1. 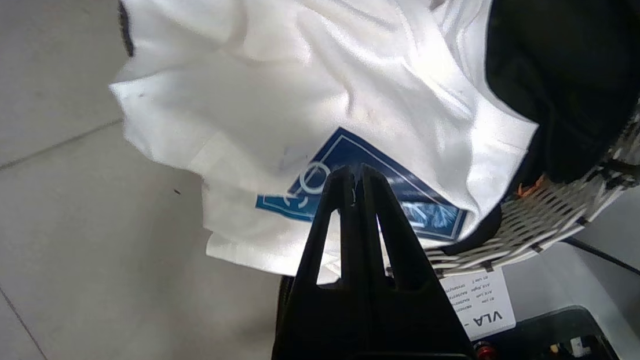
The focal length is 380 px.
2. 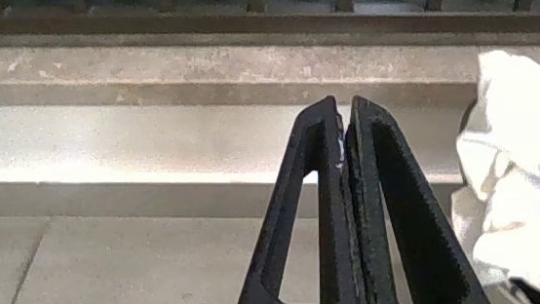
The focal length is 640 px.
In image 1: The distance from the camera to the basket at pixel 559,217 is 13 inches.
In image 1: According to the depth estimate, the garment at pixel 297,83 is 8 inches from the camera.
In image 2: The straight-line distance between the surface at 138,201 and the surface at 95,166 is 3 inches.
